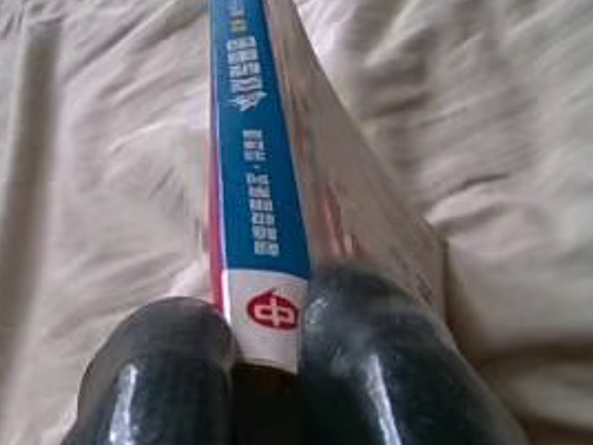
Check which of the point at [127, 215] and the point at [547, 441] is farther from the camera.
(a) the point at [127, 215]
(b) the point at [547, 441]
(a)
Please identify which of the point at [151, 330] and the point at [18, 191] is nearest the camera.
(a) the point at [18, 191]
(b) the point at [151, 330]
(b)
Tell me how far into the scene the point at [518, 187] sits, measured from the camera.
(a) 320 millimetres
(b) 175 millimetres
(a)
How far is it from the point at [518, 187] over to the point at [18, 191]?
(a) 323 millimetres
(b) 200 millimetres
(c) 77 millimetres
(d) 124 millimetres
(a)
